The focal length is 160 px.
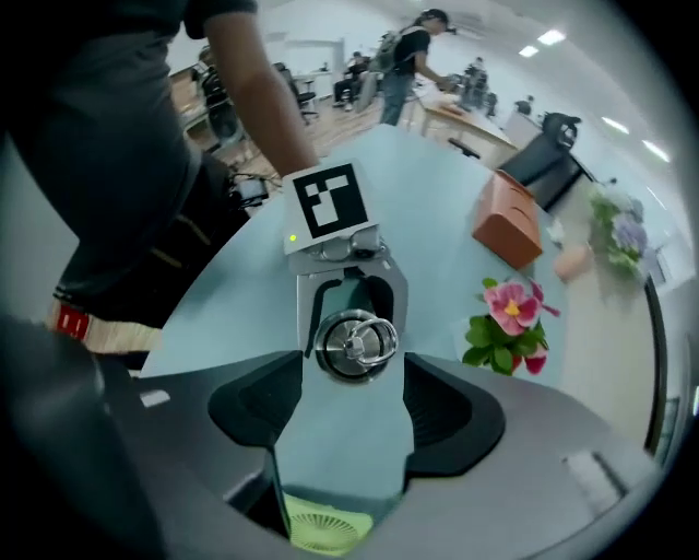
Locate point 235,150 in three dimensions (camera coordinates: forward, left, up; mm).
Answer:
(1821, 1750, 1838)

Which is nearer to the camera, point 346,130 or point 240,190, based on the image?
point 240,190

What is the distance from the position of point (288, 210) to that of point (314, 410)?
248mm

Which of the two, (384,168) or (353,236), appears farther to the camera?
(384,168)

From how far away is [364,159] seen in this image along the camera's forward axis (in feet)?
1.326

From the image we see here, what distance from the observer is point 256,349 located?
0.213 metres

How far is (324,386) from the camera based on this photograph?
0.198 meters

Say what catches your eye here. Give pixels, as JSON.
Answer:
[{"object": "ring handle", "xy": [366, 337]}, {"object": "orange box", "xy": [511, 224]}, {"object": "green table fan", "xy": [323, 531]}]

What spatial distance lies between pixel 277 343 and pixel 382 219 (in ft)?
0.945

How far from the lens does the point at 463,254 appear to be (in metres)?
0.292

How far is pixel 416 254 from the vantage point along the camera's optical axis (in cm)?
28.7

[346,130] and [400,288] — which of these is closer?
[400,288]

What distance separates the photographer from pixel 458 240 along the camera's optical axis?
0.999ft

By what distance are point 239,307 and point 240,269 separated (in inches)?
2.77

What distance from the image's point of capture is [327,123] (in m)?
2.209

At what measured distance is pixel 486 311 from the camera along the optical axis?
0.805 ft

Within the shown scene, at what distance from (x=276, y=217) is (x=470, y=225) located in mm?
426

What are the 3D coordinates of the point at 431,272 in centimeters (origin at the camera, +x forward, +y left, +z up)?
(27.3, -14.2, -0.1)
